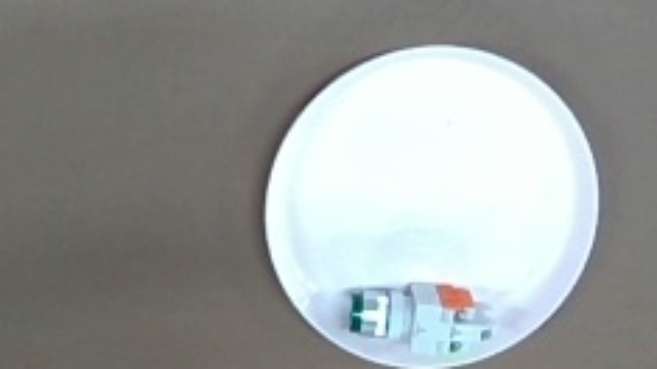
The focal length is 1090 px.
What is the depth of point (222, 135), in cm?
59.7
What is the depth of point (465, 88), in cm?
58.8
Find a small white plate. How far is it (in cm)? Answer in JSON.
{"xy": [437, 166], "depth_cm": 60.4}
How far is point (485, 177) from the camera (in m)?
0.607
